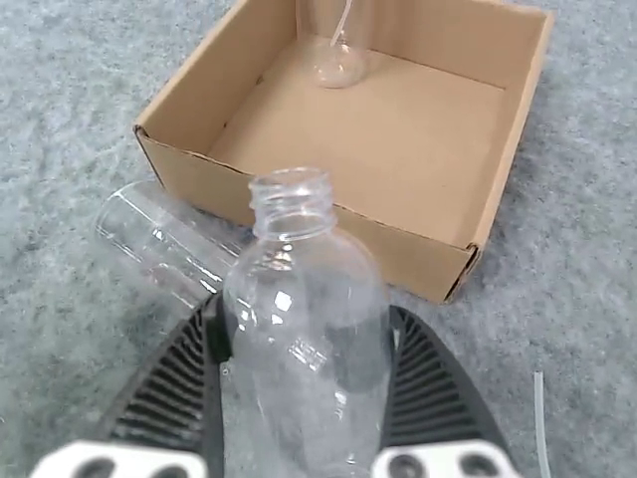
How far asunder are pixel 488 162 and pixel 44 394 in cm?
24.0

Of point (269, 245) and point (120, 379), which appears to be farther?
point (120, 379)

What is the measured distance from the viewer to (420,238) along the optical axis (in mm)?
174

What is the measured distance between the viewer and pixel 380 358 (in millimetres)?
126

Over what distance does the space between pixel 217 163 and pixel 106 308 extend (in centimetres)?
8.8

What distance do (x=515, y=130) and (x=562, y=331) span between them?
0.311 ft

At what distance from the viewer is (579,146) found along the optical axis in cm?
26.3

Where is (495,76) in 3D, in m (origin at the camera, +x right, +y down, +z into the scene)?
(0.105, -0.103, 0.282)

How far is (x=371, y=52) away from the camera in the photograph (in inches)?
11.97

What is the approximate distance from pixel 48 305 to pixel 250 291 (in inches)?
5.69

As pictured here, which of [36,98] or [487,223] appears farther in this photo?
[36,98]

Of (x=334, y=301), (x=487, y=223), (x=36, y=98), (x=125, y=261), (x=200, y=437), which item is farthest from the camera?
(x=36, y=98)

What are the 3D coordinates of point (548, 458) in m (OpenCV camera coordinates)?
(0.090, 0.089, 0.183)

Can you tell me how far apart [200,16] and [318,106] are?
0.13 m

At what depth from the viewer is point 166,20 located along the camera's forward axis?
0.33 m

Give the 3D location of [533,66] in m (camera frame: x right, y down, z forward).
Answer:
(0.097, -0.082, 0.213)

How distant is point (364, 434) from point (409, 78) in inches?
9.12

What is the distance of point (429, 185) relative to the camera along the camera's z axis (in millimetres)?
249

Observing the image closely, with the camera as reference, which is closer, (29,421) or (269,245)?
(269,245)

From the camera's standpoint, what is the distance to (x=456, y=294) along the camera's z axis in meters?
0.22

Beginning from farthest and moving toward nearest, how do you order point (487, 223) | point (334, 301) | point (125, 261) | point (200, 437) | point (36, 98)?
1. point (36, 98)
2. point (125, 261)
3. point (487, 223)
4. point (334, 301)
5. point (200, 437)

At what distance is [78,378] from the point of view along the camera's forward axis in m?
0.20

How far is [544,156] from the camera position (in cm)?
25.9
